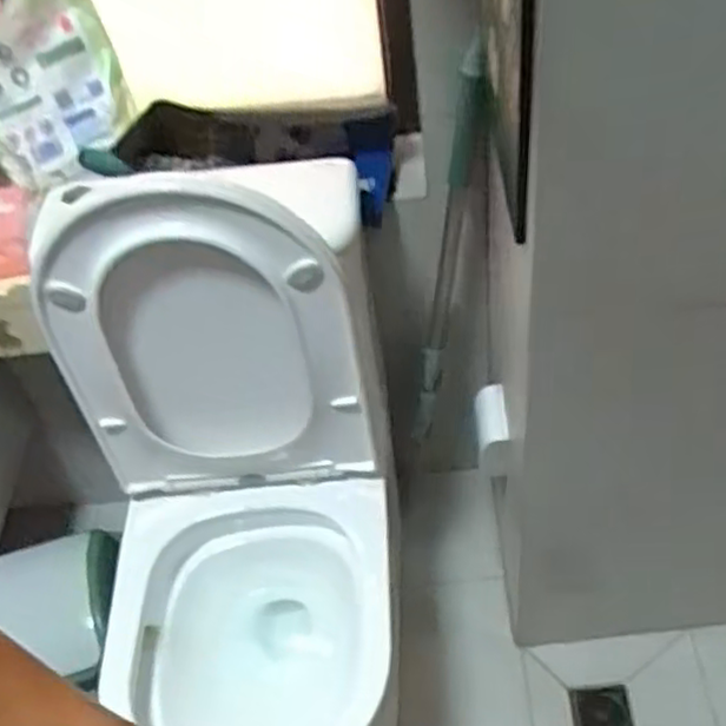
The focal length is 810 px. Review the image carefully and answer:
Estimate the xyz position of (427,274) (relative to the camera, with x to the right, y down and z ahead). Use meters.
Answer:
(0.098, -0.127, 1.197)

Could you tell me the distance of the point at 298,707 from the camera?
122.8 centimetres

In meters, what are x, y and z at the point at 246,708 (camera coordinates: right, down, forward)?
(-0.178, 0.535, 1.227)

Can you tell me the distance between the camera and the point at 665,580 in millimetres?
1200

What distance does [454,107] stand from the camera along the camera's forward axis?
3.599ft

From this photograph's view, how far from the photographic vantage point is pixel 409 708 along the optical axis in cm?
137.5

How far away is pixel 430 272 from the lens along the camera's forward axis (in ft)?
3.904

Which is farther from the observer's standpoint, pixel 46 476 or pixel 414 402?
pixel 46 476

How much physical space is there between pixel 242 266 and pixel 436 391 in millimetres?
480

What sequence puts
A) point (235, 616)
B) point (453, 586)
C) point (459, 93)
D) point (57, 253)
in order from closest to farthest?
1. point (57, 253)
2. point (459, 93)
3. point (235, 616)
4. point (453, 586)

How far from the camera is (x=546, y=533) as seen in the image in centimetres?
127.2

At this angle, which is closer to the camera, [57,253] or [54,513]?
[57,253]

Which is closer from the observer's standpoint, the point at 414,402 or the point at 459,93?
the point at 459,93

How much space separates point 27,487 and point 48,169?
63.6cm

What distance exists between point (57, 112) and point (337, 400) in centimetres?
54.2

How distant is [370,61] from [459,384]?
0.475 metres

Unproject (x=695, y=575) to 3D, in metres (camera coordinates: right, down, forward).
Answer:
(0.518, 0.330, 1.178)

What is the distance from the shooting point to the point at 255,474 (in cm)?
114.1

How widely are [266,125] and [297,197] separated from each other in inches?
4.61

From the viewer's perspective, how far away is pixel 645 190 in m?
0.830

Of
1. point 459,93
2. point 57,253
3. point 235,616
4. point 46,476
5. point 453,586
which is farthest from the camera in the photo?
point 46,476

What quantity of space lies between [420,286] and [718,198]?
501mm

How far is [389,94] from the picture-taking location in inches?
46.93
